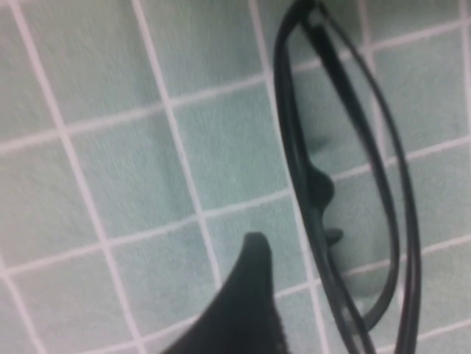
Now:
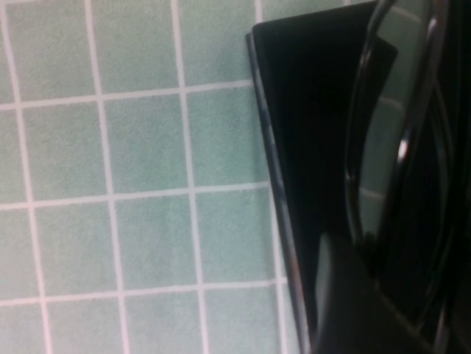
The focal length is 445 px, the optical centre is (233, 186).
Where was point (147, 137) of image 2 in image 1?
out of view
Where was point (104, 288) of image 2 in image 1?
out of view
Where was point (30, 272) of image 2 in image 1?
out of view
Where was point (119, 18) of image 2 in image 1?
out of view
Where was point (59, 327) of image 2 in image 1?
out of view
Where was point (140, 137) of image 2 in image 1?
out of view
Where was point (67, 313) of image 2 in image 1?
out of view
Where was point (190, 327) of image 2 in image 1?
out of view
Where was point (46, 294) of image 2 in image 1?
out of view
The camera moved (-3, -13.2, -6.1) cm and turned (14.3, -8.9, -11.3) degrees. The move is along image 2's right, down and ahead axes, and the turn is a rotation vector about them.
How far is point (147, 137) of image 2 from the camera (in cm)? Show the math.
Match in image 1: out of view, so can't triangulate
Depth by eye ≈ 21.7 cm
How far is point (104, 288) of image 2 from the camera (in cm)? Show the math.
Match in image 1: out of view, so can't triangulate
Depth by eye ≈ 22.6 cm
